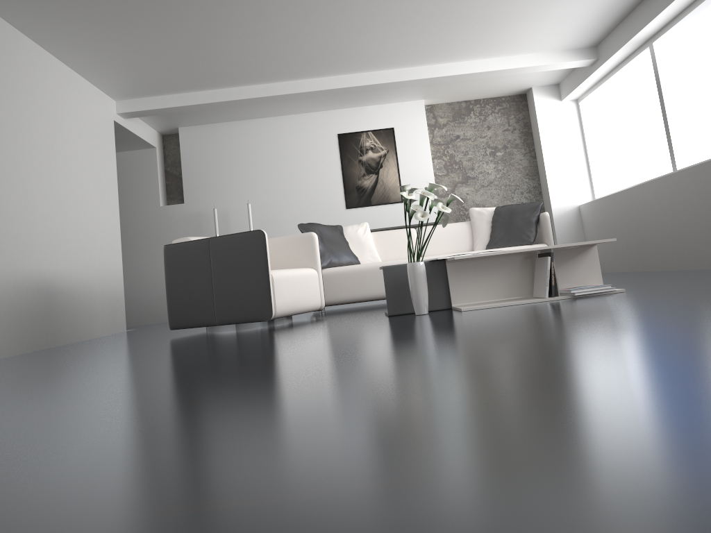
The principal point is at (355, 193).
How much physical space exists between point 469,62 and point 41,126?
4.32 metres

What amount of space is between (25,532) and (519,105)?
824cm

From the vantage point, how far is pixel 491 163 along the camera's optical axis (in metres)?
8.25

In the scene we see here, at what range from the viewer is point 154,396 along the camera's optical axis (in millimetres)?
1638

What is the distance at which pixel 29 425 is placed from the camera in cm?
141

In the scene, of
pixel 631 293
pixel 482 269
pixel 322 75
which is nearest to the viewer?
pixel 631 293

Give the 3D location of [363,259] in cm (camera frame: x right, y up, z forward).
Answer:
(8, -63, 580)

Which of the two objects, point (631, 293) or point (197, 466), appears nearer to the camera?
point (197, 466)

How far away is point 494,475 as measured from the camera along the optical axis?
2.36 ft

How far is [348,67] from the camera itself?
21.5ft

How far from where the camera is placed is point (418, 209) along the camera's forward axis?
3.59 m

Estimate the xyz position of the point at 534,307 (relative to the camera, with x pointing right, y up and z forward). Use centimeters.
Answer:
(93, -59, 317)

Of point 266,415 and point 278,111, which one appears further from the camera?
point 278,111

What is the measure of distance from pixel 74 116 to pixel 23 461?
5172mm

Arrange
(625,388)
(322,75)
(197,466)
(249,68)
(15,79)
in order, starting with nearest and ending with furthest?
1. (197,466)
2. (625,388)
3. (15,79)
4. (249,68)
5. (322,75)

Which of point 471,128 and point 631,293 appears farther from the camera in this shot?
point 471,128

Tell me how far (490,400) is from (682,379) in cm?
35

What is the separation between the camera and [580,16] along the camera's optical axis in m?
5.88

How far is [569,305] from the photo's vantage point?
120 inches

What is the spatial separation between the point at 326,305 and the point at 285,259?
738 mm

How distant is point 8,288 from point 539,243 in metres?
4.38

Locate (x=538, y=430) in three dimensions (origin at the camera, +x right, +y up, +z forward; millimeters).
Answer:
(265, -344, 885)

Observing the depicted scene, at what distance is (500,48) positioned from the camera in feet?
21.4
